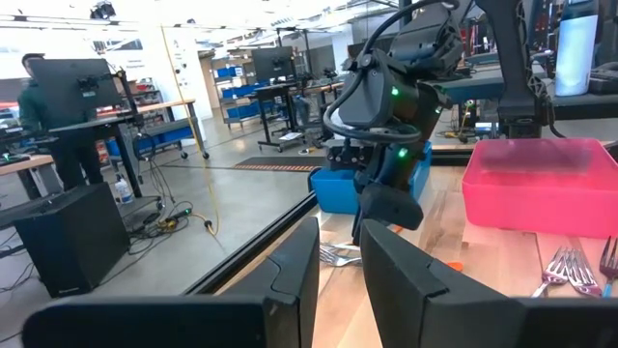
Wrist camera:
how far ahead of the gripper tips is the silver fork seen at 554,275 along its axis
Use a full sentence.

Measured along the approach axis, the fingertips are short of the silver fork seen at 554,275 by 0.184 metres.

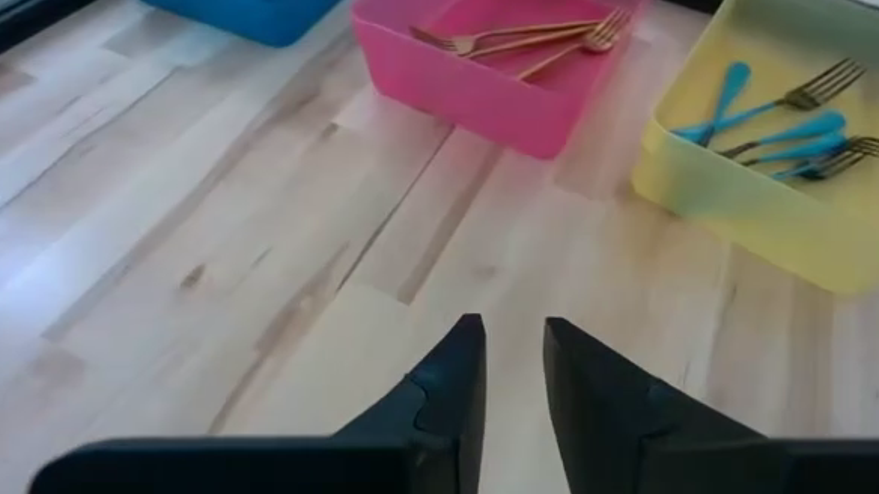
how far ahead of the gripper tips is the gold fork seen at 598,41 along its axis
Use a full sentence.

Measured along the approach axis, the fingertips are short of the gold fork seen at 598,41 by 0.391 metres.

